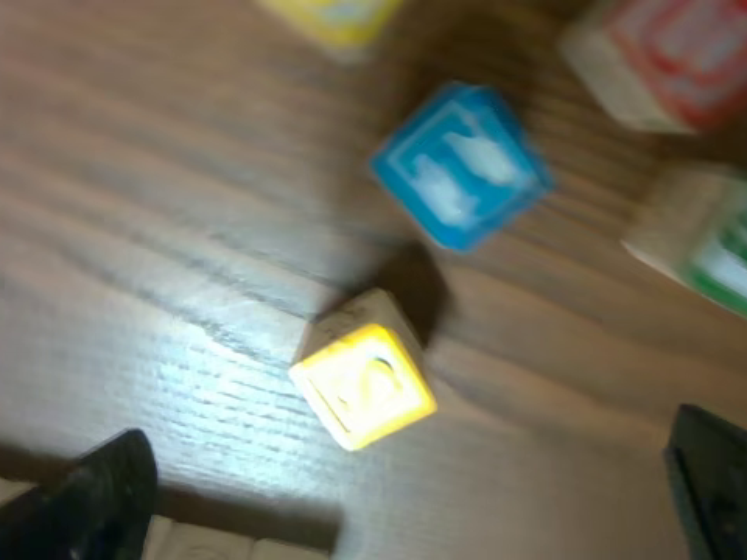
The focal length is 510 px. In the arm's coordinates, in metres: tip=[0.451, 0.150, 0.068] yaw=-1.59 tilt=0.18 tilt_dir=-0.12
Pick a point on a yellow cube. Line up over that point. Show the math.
Yellow cube: pixel (364, 386)
Spot straight below the gripper: (395, 369)
Gap right in the image ≈ -0.008 m
Gap up in the image ≈ -0.005 m
Image right, in the arm's axes = (cos(yaw), sin(yaw)) = (cos(-1.59), sin(-1.59)) = (-0.019, -1.000)
Image up, in the arm's axes = (-sin(yaw), cos(yaw)) = (1.000, -0.019)
Move = gap right * image right + gap up * image up = -0.008 * (-0.019, -1.000) + (-0.005) * (1.000, -0.019) = (-0.005, 0.008) m
Target = tip + move = (0.451, 0.150) + (-0.005, 0.008) = (0.446, 0.158) m
Distance to move = sqrt((-0.005)^2 + 0.008^2) = 0.009 m
Lined up to begin with (within 0.02 m)? 0.009 < 0.02, so yes
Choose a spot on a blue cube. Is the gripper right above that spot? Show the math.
Blue cube: pixel (461, 162)
Spot straight below the gripper: (395, 369)
Gap right in the image ≈ 0.016 m
Gap up in the image ≈ 0.054 m
Image right, in the arm's axes = (cos(yaw), sin(yaw)) = (cos(-1.59), sin(-1.59)) = (-0.019, -1.000)
Image up, in the arm's axes = (-sin(yaw), cos(yaw)) = (1.000, -0.019)
Move = gap right * image right + gap up * image up = 0.016 * (-0.019, -1.000) + 0.054 * (1.000, -0.019) = (0.054, -0.017) m
Target = tip + move = (0.451, 0.150) + (0.054, -0.017) = (0.505, 0.133) m
Distance to move = sqrt(0.054^2 + (-0.017)^2) = 0.057 m
Lined up (within 0.02 m)? 0.057 >= 0.02, so no
